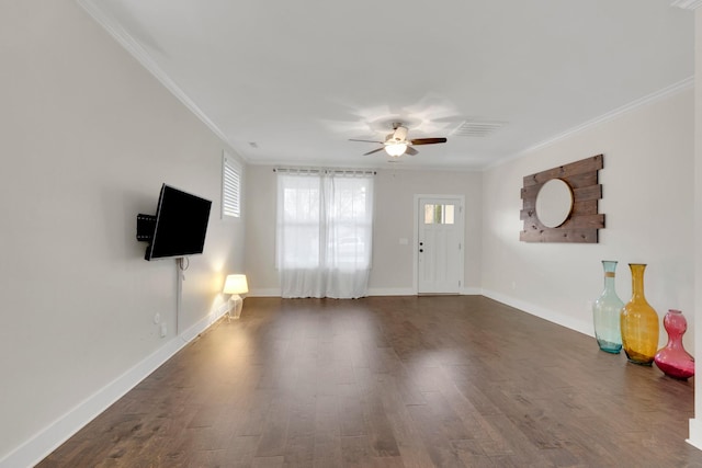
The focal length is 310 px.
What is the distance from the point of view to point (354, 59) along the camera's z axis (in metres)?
2.55

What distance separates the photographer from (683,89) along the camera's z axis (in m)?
2.90

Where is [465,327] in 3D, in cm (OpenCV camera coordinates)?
(155, 126, 423)

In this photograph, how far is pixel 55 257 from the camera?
1.76 meters

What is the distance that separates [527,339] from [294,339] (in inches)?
109

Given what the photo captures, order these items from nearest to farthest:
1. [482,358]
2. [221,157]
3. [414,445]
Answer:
[414,445], [482,358], [221,157]

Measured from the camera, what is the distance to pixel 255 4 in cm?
198

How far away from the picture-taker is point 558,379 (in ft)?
8.83

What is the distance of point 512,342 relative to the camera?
11.9 ft

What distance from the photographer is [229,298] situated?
16.3 ft

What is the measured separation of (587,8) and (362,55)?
1493 millimetres

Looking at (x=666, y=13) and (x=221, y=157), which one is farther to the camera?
(x=221, y=157)

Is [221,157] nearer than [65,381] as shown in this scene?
No

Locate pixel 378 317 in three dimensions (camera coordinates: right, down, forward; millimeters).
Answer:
(422, 1259, 4719)

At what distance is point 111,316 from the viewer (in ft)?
7.33

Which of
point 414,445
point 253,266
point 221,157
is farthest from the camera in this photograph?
point 253,266

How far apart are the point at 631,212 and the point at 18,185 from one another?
5042mm

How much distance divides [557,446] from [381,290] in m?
4.53

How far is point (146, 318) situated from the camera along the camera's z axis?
270 centimetres

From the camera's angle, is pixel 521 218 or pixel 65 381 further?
pixel 521 218

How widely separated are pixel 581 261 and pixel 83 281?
16.7 ft

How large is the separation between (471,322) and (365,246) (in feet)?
7.98

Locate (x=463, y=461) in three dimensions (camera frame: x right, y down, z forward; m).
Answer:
(0.61, 1.24, 1.70)
